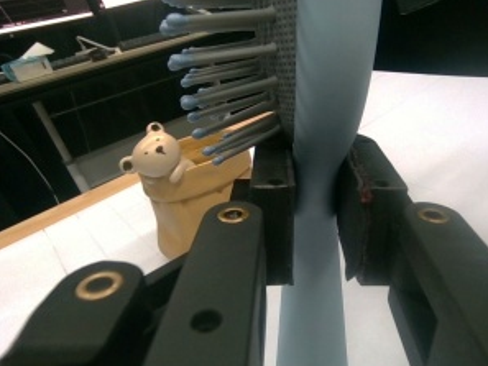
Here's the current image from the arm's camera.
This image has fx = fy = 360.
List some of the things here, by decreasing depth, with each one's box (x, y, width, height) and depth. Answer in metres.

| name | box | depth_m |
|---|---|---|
| tissue box | [2, 56, 51, 26] | 1.038 |
| beige bear container | [140, 135, 111, 123] | 0.226 |

